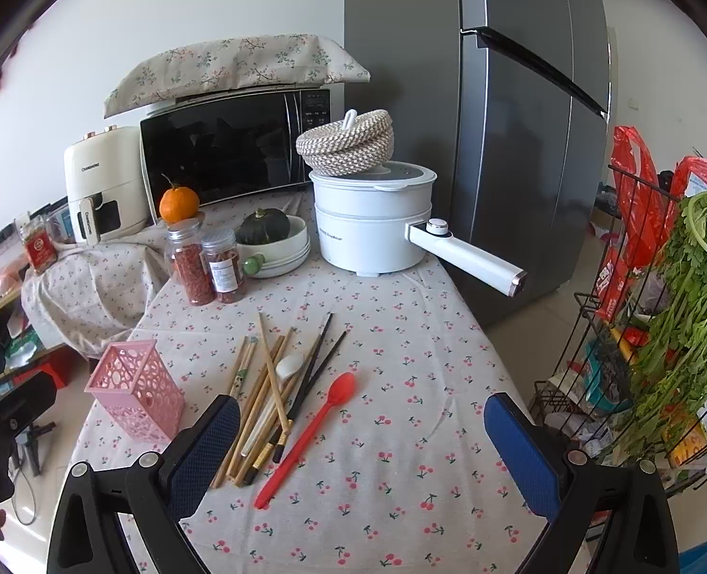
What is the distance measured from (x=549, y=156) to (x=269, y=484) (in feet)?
2.894

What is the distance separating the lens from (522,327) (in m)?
0.848

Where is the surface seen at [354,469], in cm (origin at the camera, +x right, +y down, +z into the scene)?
(0.0, 17.3, 24.1)

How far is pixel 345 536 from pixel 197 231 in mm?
456

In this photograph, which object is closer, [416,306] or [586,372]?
[586,372]

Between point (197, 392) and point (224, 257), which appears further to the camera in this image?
point (224, 257)

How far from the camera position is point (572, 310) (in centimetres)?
93.8

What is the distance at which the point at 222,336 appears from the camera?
1.334 ft

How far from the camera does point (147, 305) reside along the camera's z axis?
0.602m

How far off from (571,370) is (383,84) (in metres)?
0.796

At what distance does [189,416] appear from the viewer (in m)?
0.287

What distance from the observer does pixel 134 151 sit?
529 millimetres

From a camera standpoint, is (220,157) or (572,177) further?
(572,177)

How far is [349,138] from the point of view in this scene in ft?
1.323

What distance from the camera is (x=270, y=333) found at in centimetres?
41.5

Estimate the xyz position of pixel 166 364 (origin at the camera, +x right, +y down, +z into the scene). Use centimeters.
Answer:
(-27.6, 10.8, 35.6)

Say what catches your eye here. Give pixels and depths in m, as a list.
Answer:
- tall grey fridge (527, 144): 0.535 m

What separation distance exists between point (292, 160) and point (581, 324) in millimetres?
1132
